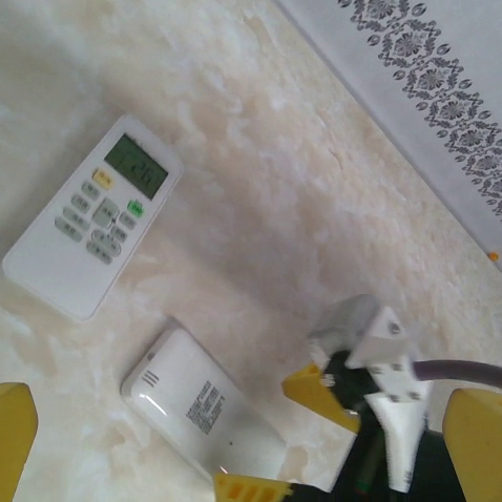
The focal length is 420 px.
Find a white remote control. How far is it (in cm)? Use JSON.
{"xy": [67, 259], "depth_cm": 22.0}
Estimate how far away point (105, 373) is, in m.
0.24
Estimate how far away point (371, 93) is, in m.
0.55
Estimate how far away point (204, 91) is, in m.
0.34
